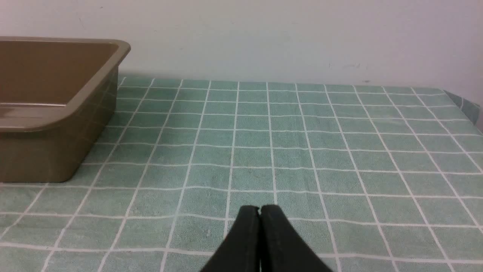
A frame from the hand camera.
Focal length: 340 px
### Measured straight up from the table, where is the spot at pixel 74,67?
6.0 cm

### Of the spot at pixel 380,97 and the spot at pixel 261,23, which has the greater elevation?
The spot at pixel 261,23

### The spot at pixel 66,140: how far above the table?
5.0 cm

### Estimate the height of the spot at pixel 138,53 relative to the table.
3.9 cm

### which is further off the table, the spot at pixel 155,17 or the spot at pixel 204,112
The spot at pixel 155,17

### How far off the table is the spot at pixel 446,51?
5.8 cm

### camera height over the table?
24.5 cm

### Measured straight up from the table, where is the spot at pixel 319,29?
9.0 cm

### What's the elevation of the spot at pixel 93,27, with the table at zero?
8.1 cm

